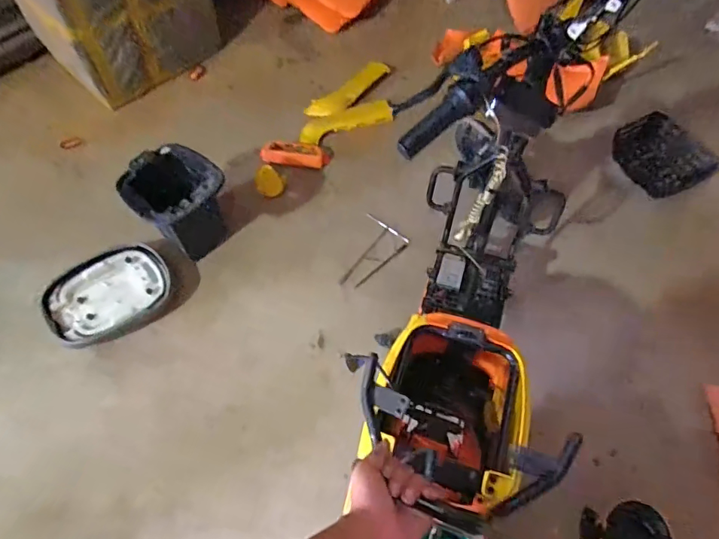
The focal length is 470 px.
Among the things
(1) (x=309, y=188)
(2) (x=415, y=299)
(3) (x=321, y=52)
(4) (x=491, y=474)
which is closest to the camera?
(4) (x=491, y=474)

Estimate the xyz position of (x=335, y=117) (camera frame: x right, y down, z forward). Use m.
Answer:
(-0.095, -0.592, 1.819)

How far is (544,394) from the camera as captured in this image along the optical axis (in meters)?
1.709

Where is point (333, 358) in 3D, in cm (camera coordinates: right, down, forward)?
(-8.1, 27.4, 142.7)

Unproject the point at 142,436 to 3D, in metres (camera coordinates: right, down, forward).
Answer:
(-0.662, 0.512, 1.415)

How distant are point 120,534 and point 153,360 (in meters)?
0.500

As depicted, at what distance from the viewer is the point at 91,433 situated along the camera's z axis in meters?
1.398

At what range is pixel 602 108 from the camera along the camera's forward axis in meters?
1.936

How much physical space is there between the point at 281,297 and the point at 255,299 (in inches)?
3.28

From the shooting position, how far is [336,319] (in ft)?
4.963

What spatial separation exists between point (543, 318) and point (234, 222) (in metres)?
1.174

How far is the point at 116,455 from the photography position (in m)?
1.398

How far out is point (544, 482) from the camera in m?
0.653

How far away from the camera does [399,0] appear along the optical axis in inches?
83.93

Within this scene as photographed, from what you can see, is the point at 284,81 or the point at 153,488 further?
the point at 284,81

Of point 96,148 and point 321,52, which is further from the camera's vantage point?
point 321,52

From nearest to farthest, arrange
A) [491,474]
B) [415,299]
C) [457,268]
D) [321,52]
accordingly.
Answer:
[491,474] < [457,268] < [415,299] < [321,52]

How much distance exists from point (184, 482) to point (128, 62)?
1451mm

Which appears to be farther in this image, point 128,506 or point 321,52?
point 321,52

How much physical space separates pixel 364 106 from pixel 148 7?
2.748ft

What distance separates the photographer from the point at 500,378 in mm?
1004

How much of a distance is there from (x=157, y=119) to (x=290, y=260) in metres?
0.839

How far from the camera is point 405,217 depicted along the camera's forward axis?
1589 mm
